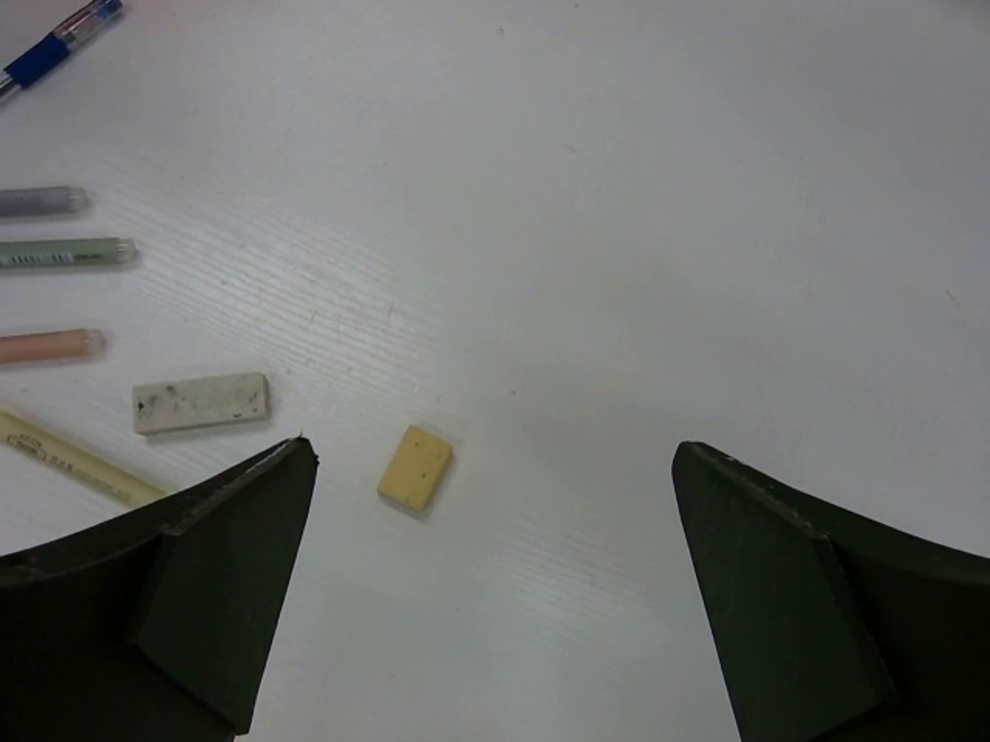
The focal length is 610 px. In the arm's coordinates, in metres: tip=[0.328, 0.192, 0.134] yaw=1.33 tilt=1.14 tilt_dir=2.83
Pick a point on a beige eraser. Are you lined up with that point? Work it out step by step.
Beige eraser: at (413, 472)
Going straight down, the gripper lands at: (447, 495)
Offset right in the picture ≈ -0.016 m
Offset up in the picture ≈ 0.010 m
Picture right, in the arm's axes = (cos(yaw), sin(yaw)) = (cos(1.33), sin(1.33)) = (0.238, 0.971)
Picture up, in the arm's axes = (-sin(yaw), cos(yaw)) = (-0.971, 0.238)
Move = offset right × picture right + offset up × picture up = -0.016 × (0.238, 0.971) + 0.010 × (-0.971, 0.238) = (-0.014, -0.013) m
Goal = tip + move = (0.328, 0.192) + (-0.014, -0.013) = (0.314, 0.179) m
Distance to move = √((-0.014)² + (-0.013)²) = 0.019 m
Lined up (within 0.02 m)? 0.019 < 0.02, so yes
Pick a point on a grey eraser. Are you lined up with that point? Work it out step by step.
Grey eraser: at (214, 401)
Going straight down, the gripper lands at: (447, 495)
Offset right in the picture ≈ -0.102 m
Offset up in the picture ≈ 0.037 m
Picture right, in the arm's axes = (cos(yaw), sin(yaw)) = (cos(1.33), sin(1.33)) = (0.238, 0.971)
Picture up, in the arm's axes = (-sin(yaw), cos(yaw)) = (-0.971, 0.238)
Move = offset right × picture right + offset up × picture up = -0.102 × (0.238, 0.971) + 0.037 × (-0.971, 0.238) = (-0.060, -0.090) m
Goal = tip + move = (0.328, 0.192) + (-0.060, -0.090) = (0.268, 0.102) m
Distance to move = √((-0.060)² + (-0.090)²) = 0.108 m
Lined up (within 0.02 m)? 0.108 ≥ 0.02, so no
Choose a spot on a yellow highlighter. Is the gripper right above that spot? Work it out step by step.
Yellow highlighter: at (70, 459)
Going straight down, the gripper lands at: (447, 495)
Offset right in the picture ≈ -0.156 m
Offset up in the picture ≈ 0.011 m
Picture right, in the arm's axes = (cos(yaw), sin(yaw)) = (cos(1.33), sin(1.33)) = (0.238, 0.971)
Picture up, in the arm's axes = (-sin(yaw), cos(yaw)) = (-0.971, 0.238)
Move = offset right × picture right + offset up × picture up = -0.156 × (0.238, 0.971) + 0.011 × (-0.971, 0.238) = (-0.048, -0.149) m
Goal = tip + move = (0.328, 0.192) + (-0.048, -0.149) = (0.280, 0.043) m
Distance to move = √((-0.048)² + (-0.149)²) = 0.157 m
Lined up (within 0.02 m)? 0.157 ≥ 0.02, so no
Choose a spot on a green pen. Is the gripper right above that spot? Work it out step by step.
Green pen: at (104, 251)
Going straight down, the gripper lands at: (447, 495)
Offset right in the picture ≈ -0.158 m
Offset up in the picture ≈ 0.104 m
Picture right, in the arm's axes = (cos(yaw), sin(yaw)) = (cos(1.33), sin(1.33)) = (0.238, 0.971)
Picture up, in the arm's axes = (-sin(yaw), cos(yaw)) = (-0.971, 0.238)
Move = offset right × picture right + offset up × picture up = -0.158 × (0.238, 0.971) + 0.104 × (-0.971, 0.238) = (-0.139, -0.129) m
Goal = tip + move = (0.328, 0.192) + (-0.139, -0.129) = (0.189, 0.063) m
Distance to move = √((-0.139)² + (-0.129)²) = 0.190 m
Lined up (within 0.02 m)? 0.190 ≥ 0.02, so no
